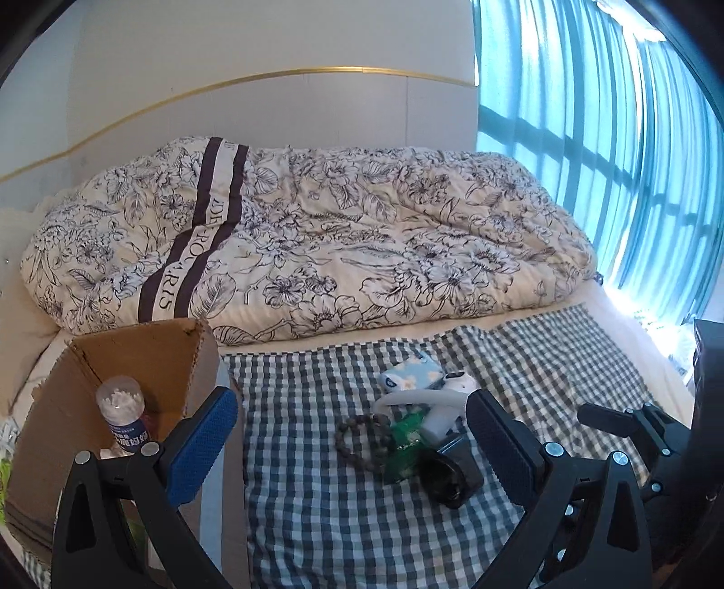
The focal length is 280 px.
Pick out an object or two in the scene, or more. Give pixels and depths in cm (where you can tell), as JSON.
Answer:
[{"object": "green packet", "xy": [410, 449], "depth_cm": 25.7}, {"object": "open cardboard box", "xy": [136, 354], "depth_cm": 24.7}, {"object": "flowered quilt", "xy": [317, 236], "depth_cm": 60.9}, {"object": "white adapter", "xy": [441, 422], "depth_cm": 28.7}, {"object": "blue-curtained window", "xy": [611, 159]}, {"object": "blue floral pack", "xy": [412, 374], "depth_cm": 35.0}]

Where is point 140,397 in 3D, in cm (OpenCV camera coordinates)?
(-24.9, 10.2, 24.9)

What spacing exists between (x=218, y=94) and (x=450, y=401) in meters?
1.27

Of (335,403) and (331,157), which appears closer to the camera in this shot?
(335,403)

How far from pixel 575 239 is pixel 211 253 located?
31.80 inches

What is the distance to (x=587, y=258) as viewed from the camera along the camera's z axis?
17.12 inches

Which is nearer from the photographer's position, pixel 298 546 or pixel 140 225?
pixel 298 546

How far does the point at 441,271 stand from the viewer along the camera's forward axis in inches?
17.98

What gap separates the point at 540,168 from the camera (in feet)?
3.62

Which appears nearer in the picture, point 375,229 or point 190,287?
point 190,287

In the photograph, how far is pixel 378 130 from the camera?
955mm

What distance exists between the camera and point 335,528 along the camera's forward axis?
20.9 cm

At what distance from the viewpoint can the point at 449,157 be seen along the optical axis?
0.68 metres

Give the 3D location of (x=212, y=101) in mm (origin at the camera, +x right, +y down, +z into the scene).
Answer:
(-562, -851, 791)

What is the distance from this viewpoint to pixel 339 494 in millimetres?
246

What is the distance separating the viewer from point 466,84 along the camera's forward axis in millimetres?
832

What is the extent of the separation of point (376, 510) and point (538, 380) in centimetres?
29.5

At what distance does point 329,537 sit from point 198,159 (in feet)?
2.73
